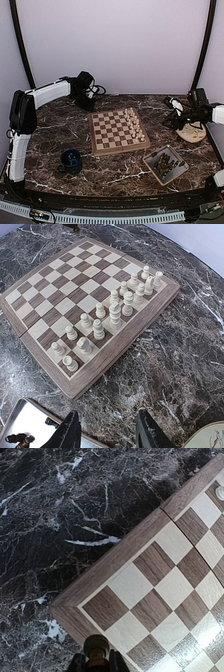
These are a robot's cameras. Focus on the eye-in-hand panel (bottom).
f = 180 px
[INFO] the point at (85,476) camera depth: 19.0 cm.
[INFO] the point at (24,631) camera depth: 17.0 cm.
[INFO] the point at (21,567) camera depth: 17.6 cm.
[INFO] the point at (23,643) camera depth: 16.9 cm.
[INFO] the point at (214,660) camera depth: 15.7 cm.
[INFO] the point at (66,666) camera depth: 17.0 cm.
